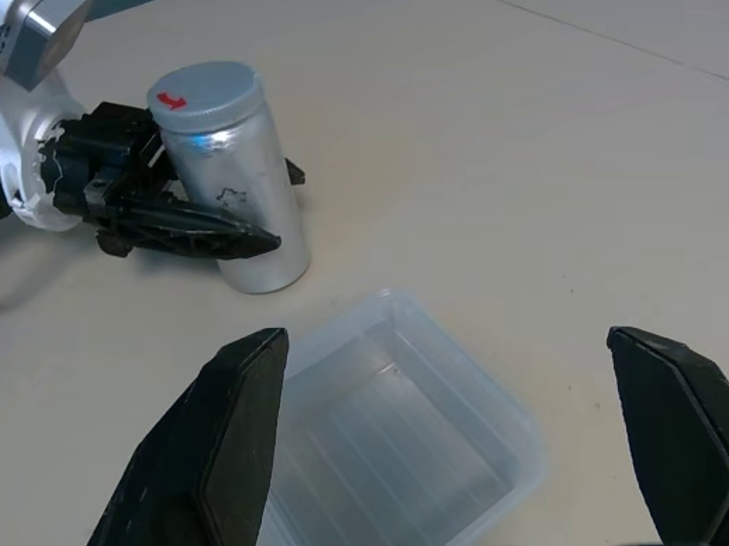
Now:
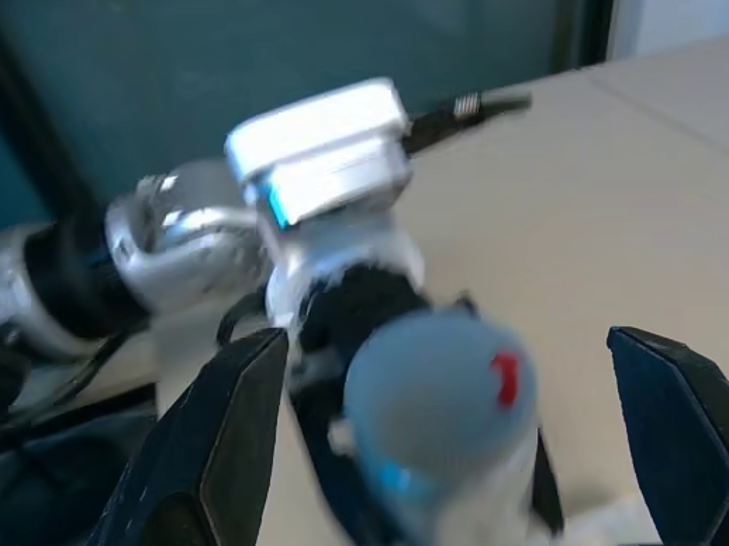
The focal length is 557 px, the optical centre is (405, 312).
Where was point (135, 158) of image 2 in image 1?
out of view
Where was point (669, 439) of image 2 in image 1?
on the gripper
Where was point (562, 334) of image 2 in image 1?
[348, 183]
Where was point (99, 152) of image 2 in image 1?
out of view
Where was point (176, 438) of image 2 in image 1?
on the gripper
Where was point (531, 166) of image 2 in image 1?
[305, 40]
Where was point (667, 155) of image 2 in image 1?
[439, 11]
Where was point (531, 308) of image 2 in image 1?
[315, 167]
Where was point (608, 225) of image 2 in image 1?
[386, 79]
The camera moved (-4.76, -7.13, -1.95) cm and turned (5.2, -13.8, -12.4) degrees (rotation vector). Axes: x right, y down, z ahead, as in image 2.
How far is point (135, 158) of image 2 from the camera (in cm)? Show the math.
In image 1: out of view, so can't triangulate
Depth ≈ 119.6 cm
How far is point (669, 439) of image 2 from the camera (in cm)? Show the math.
In image 1: it moves with the camera, so can't triangulate
Depth ≈ 9.8 cm
